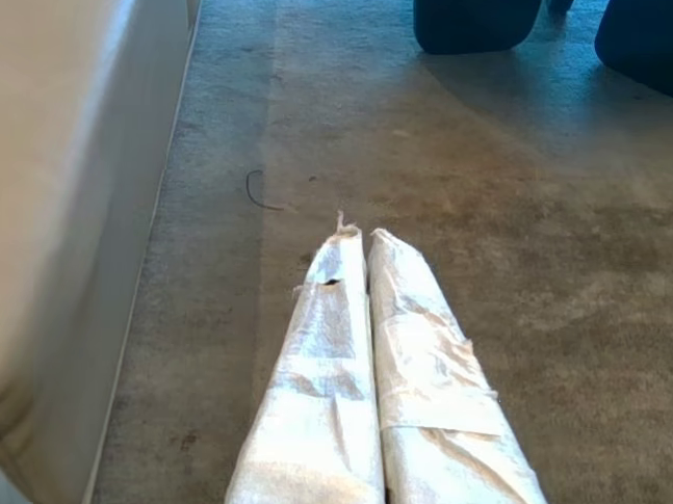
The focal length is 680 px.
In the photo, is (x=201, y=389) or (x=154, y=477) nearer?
(x=154, y=477)

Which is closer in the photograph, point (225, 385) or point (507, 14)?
point (225, 385)

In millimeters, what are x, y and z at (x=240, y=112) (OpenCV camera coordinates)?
(-174, -250, 1217)

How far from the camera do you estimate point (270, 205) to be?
1.060 m

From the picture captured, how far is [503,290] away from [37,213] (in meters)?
0.707

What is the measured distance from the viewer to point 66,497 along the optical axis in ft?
1.553

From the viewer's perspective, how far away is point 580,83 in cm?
135.3

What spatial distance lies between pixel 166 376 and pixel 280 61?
0.737 metres

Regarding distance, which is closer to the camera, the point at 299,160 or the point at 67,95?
the point at 67,95

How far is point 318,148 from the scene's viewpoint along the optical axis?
3.821 feet

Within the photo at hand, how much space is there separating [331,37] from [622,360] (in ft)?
2.830

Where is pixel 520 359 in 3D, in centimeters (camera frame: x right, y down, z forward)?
(24.3, 14.3, 89.7)

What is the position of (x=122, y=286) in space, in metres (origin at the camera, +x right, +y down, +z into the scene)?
(-0.192, 0.031, 0.590)

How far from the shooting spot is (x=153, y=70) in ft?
2.346

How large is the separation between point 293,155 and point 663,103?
2.391 ft

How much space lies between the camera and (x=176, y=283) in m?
0.937

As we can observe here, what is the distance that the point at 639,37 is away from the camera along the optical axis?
132.6 centimetres

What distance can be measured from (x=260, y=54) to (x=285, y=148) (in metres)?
0.293

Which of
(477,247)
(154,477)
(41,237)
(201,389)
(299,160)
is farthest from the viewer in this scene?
(299,160)

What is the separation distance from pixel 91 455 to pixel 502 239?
2.321 feet

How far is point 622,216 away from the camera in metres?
1.101

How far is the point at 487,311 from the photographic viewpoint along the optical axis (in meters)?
0.947

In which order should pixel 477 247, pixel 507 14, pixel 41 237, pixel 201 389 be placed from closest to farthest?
pixel 41 237 → pixel 201 389 → pixel 477 247 → pixel 507 14
